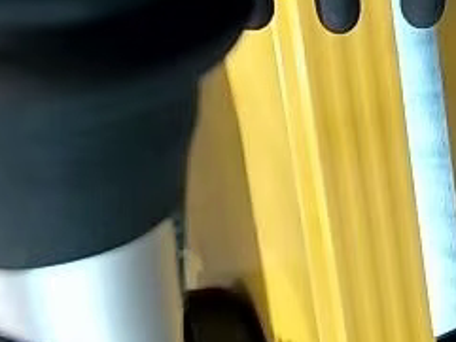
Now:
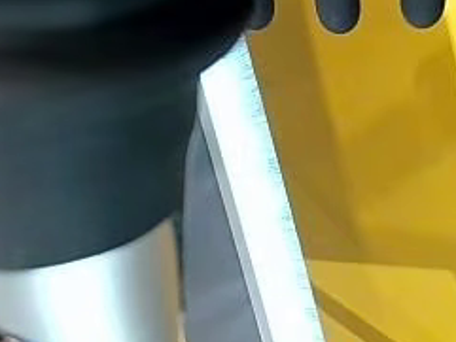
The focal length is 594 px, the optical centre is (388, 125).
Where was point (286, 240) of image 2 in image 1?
[437, 176]
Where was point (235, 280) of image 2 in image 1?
hidden
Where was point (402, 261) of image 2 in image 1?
out of view
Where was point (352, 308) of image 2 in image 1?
out of view
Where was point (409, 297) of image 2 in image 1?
out of view
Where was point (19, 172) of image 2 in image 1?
on the gripper
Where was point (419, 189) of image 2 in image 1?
out of view
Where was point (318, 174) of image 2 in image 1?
out of view
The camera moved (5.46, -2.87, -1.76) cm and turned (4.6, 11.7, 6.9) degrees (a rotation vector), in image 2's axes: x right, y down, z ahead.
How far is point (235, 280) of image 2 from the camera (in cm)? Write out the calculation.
In image 1: hidden, so can't triangulate
Depth ≈ 111.0 cm
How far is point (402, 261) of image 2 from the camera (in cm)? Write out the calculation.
In image 1: out of view, so can't triangulate
Depth ≈ 64.0 cm
